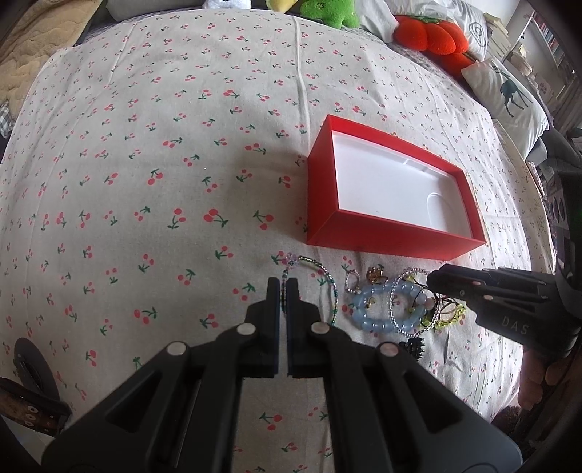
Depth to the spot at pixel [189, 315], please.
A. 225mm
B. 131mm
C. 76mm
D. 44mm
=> B
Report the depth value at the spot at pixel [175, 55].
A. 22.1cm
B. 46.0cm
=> A
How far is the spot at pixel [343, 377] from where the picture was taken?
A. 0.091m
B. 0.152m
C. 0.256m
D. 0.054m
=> D
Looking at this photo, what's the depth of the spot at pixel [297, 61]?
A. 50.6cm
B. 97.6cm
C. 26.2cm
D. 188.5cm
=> C
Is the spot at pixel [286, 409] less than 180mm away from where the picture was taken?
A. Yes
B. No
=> A
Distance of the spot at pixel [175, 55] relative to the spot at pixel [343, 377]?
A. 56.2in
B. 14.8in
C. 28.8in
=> B
